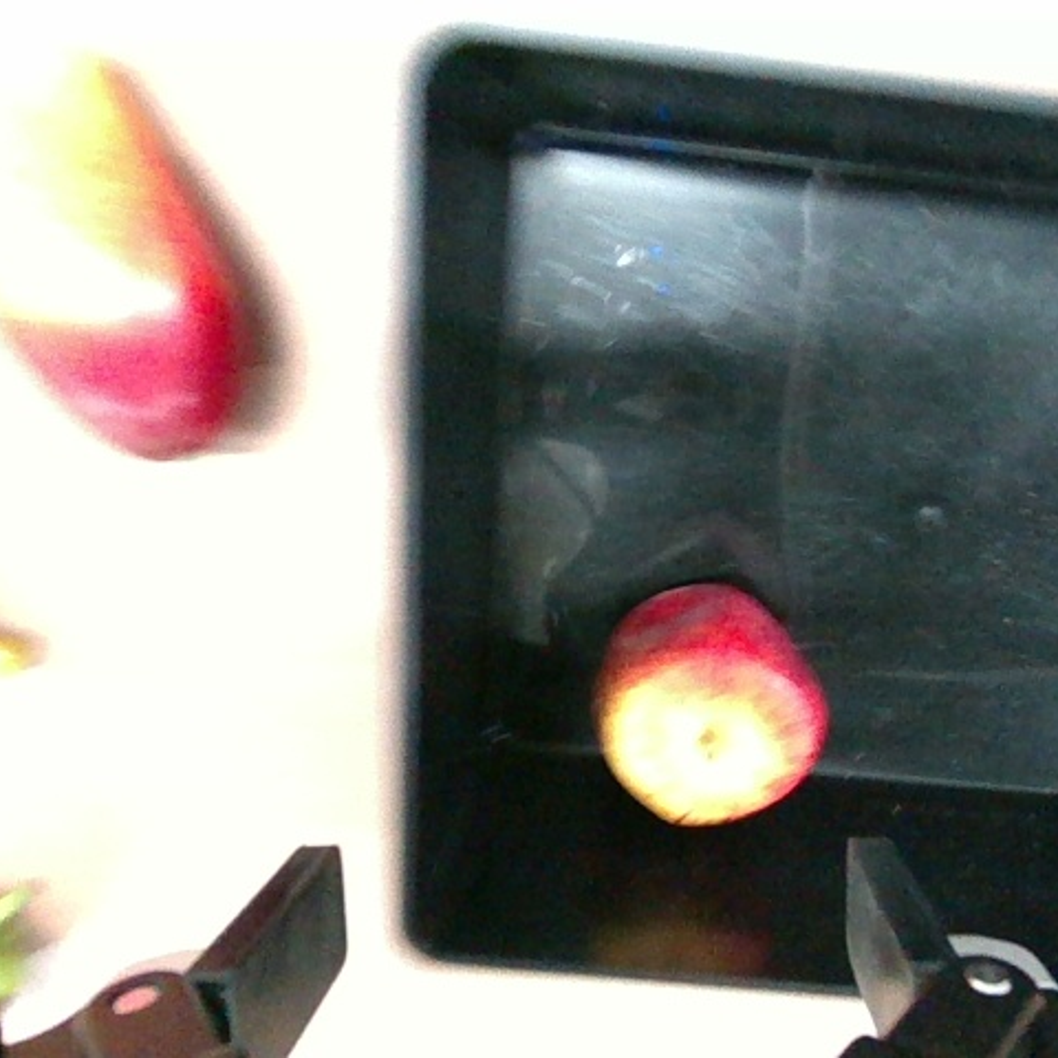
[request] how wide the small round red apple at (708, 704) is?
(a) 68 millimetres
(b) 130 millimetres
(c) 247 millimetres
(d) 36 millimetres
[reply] a
